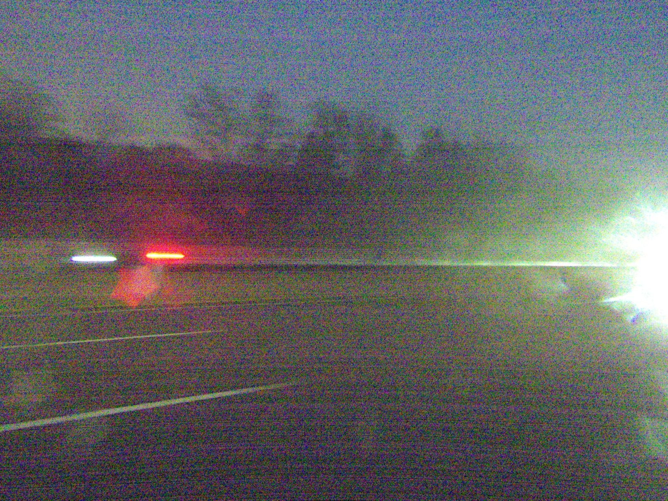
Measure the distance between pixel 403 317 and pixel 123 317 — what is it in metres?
6.33

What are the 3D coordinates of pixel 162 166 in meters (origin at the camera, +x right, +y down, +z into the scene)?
(-18.33, -8.66, 44.18)

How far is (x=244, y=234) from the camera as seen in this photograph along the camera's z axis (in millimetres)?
41542

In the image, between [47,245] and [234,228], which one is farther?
[234,228]

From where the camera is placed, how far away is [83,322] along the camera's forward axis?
850 centimetres

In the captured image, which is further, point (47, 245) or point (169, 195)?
point (169, 195)

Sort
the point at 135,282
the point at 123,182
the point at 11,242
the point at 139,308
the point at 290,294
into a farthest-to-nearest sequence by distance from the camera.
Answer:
the point at 123,182, the point at 11,242, the point at 290,294, the point at 135,282, the point at 139,308

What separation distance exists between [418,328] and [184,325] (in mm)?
4710

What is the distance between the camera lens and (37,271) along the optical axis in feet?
36.0

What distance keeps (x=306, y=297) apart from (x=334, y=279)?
145 cm

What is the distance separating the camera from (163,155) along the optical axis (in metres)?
47.1

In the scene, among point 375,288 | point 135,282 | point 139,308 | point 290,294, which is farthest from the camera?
point 375,288

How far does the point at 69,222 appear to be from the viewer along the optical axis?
3390 centimetres

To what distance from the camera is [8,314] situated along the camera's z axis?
32.2ft

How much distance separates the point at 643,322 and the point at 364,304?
22.4 feet

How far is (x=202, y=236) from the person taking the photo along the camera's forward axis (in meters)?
38.2

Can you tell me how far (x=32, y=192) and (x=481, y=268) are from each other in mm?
35234

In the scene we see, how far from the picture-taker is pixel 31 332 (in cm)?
766

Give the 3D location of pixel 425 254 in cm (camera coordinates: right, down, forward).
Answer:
(1106, 40, 4957)

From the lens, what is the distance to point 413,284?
17.3m

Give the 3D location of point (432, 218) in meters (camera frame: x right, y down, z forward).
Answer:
(13.13, -4.06, 54.81)

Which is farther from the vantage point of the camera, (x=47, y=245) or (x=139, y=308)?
(x=47, y=245)

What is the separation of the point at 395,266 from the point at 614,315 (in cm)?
837
